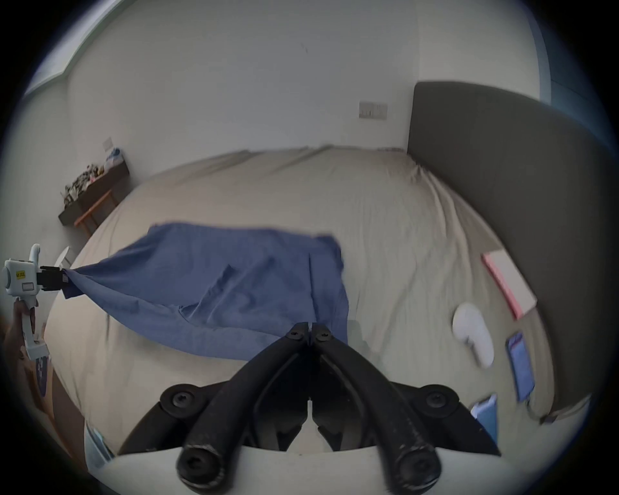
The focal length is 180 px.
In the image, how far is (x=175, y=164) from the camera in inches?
42.36

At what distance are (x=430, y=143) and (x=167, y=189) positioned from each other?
4.696 feet

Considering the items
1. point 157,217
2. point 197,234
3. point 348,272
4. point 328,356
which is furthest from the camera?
point 157,217

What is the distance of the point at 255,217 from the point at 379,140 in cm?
99.3

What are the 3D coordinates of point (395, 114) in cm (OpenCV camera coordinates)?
(54.1, -83.4, 86.9)

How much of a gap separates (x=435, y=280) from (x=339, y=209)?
12.86 inches

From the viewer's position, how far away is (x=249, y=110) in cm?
87.3

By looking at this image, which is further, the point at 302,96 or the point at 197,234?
the point at 302,96

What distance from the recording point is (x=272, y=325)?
26.5 cm

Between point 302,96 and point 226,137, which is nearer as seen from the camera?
point 302,96

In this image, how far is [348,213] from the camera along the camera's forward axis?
518mm

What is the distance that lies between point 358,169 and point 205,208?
2.167 feet

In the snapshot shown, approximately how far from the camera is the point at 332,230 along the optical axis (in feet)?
1.529

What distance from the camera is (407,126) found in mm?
911

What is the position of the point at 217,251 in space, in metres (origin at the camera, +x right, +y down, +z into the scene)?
(-0.216, 0.008, 0.397)

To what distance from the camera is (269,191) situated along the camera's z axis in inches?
25.02

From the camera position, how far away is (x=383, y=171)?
74.4 cm

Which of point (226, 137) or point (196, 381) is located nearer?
point (196, 381)

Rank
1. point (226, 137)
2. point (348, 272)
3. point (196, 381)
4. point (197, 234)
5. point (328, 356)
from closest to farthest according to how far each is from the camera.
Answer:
point (328, 356)
point (196, 381)
point (348, 272)
point (197, 234)
point (226, 137)

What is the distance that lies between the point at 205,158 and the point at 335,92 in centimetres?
97.5

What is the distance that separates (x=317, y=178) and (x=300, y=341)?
68.7 centimetres

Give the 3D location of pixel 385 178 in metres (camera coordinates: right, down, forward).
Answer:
(0.320, -0.290, 0.692)

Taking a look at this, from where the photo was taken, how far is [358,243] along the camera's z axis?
0.429 meters
